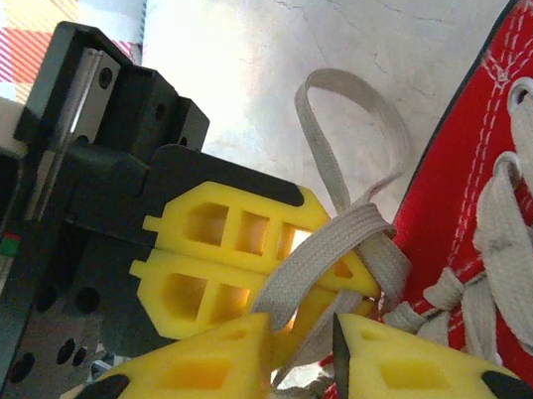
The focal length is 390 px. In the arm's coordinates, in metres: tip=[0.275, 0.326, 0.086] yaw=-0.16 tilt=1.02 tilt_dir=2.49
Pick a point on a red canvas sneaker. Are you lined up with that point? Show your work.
Red canvas sneaker: pixel (507, 220)
Spot straight below the gripper: (395, 306)
Offset right in the picture ≈ 0.033 m
Offset up in the picture ≈ 0.029 m
Picture right, in the arm's axes = (cos(yaw), sin(yaw)) = (cos(-0.16), sin(-0.16)) = (0.987, -0.159)
Picture up, in the arm's axes = (-sin(yaw), cos(yaw)) = (0.159, 0.987)
Move = offset right × picture right + offset up × picture up = 0.033 × (0.987, -0.159) + 0.029 × (0.159, 0.987) = (0.037, 0.023) m
New position = tip + move = (0.275, 0.326) + (0.037, 0.023) = (0.312, 0.349) m
Length of the move = √(0.037² + 0.023²) = 0.044 m
Lined up (within 0.02 m)? 0.044 ≥ 0.02, so no
